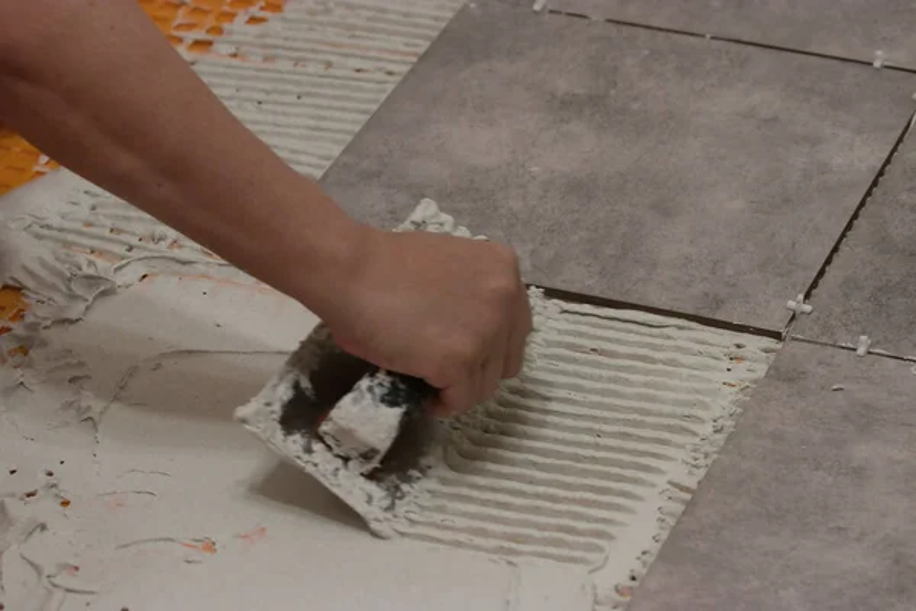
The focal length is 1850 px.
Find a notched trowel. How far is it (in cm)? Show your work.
Pixel: (354, 416)
Edge pixels: (342, 498), (425, 199)
Apparent size = √((425 - 342)² + (498 - 199)²) = 310 px
True size ≈ 24.0 cm
Distance from the camera = focal length · true size / apparent size = 1850 · 24.0 / 310 = 143.2 cm
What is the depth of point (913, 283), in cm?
160.9
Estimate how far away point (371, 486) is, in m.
1.441
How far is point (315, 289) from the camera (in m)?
1.385
